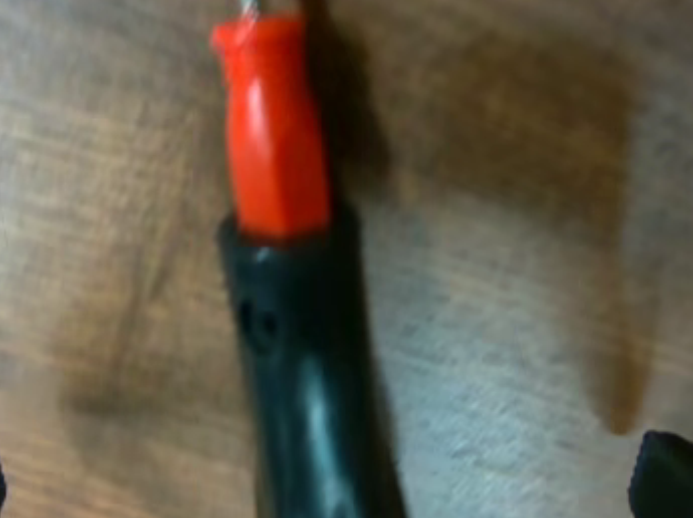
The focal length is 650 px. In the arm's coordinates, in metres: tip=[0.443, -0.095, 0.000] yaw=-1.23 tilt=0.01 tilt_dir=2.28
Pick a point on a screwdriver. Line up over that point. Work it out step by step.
Screwdriver: pixel (328, 500)
Spot straight below the gripper: (314, 459)
Error right in the image ≈ 0.002 m
Error up in the image ≈ 0.000 m
Image right, in the arm's axes = (cos(yaw), sin(yaw)) = (cos(-1.23), sin(-1.23)) = (0.334, -0.942)
Image up, in the arm's axes = (-sin(yaw), cos(yaw)) = (0.942, 0.334)
Move = error right · image right + error up · image up = 0.002 · (0.334, -0.942) + 0.000 · (0.942, 0.334) = (0.001, -0.002) m
New position = tip + move = (0.443, -0.095) + (0.001, -0.002) = (0.444, -0.097) m
Distance to move = √(0.001² + (-0.002)²) = 0.002 m
Lined up before moving (within 0.02 m)? 0.002 < 0.02, so yes
